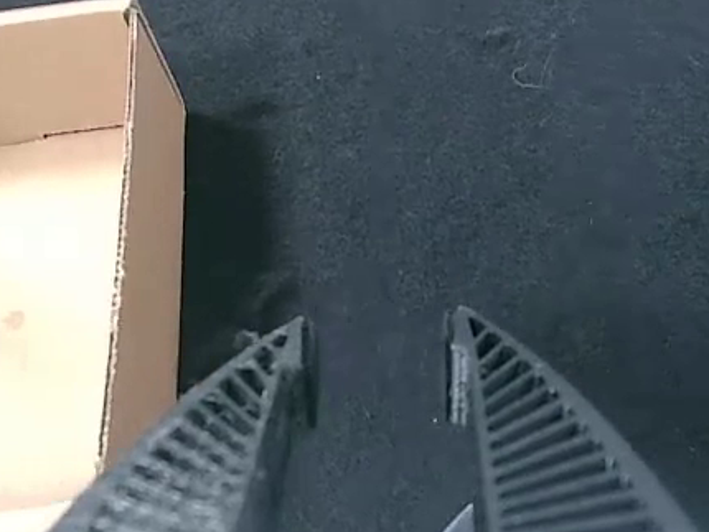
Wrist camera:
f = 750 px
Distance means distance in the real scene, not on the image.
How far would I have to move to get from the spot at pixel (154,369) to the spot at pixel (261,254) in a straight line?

55 mm

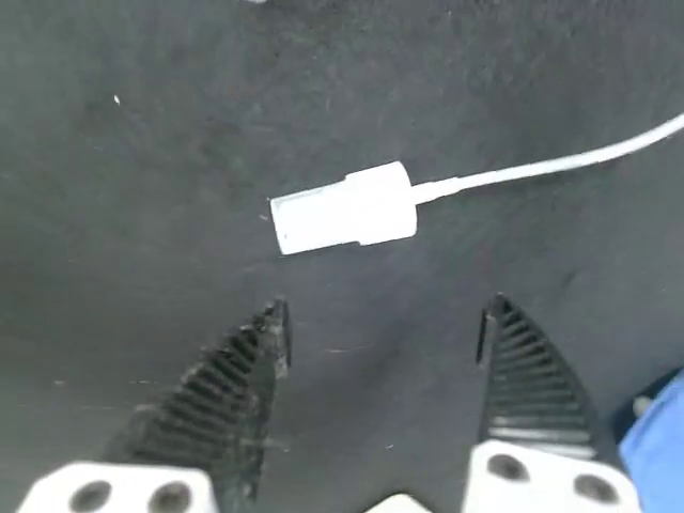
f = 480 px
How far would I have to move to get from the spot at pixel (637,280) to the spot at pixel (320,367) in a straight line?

138 mm

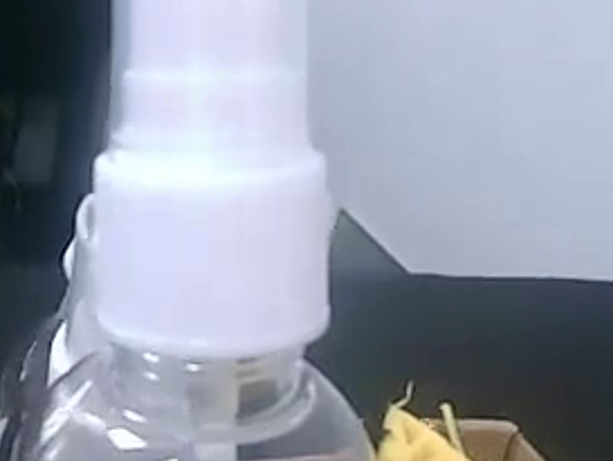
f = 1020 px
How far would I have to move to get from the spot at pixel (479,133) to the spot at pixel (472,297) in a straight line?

745 mm

